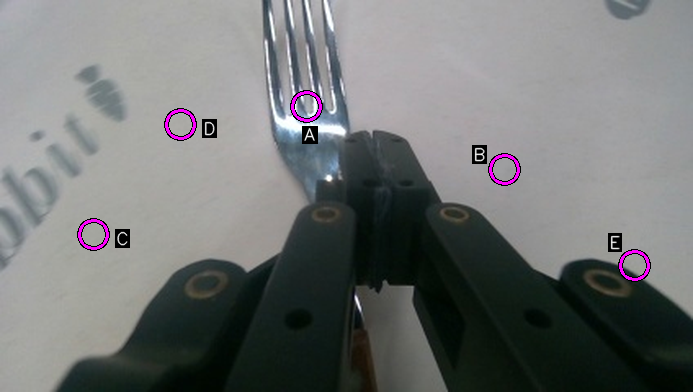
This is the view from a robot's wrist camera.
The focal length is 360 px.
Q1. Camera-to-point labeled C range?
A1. 9.9 centimetres

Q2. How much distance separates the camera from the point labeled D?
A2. 10.7 centimetres

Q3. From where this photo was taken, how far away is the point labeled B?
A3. 11.7 centimetres

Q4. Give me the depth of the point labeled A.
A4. 11.2 centimetres

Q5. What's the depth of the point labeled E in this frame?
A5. 11.7 centimetres

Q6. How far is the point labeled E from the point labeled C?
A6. 16.8 centimetres

